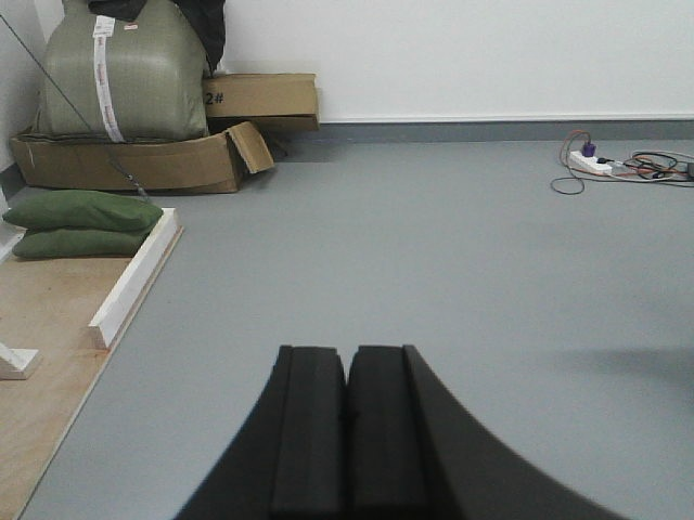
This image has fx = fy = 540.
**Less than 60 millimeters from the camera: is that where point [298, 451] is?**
no

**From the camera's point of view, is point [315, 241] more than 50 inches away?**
yes

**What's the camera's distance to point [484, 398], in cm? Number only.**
128.6

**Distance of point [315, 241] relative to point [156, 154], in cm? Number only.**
75.6

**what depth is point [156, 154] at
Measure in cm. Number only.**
213.9

